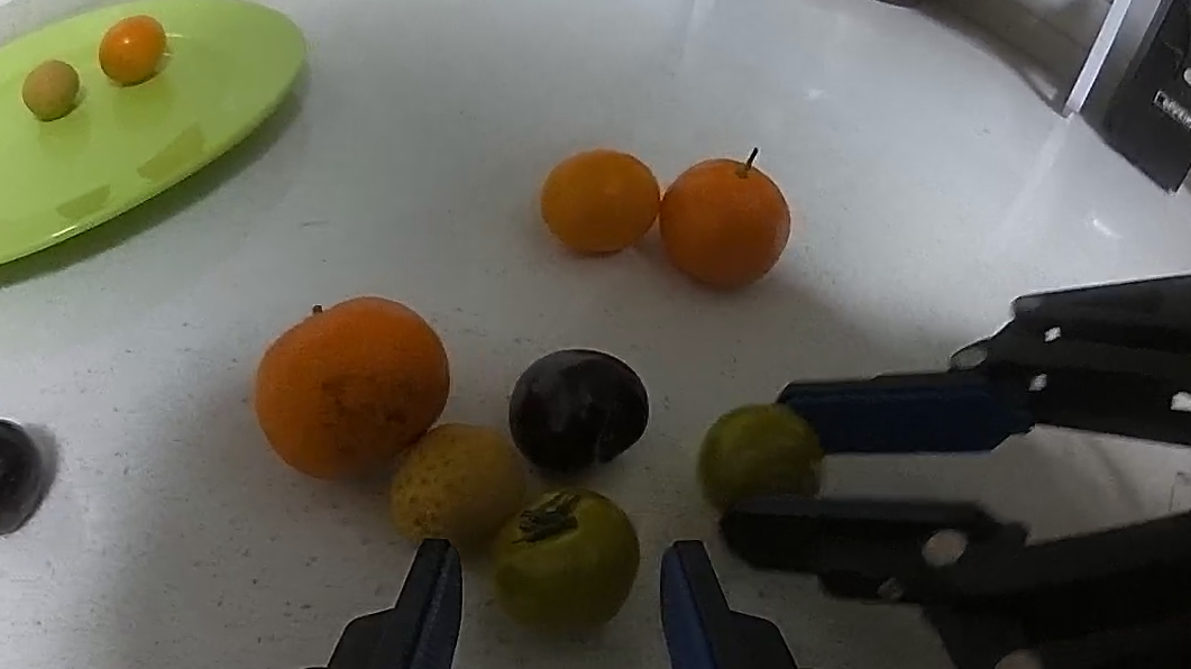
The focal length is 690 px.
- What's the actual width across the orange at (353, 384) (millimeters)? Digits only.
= 41
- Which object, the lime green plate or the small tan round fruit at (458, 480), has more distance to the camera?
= lime green plate
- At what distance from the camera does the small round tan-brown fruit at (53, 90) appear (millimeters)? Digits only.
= 215
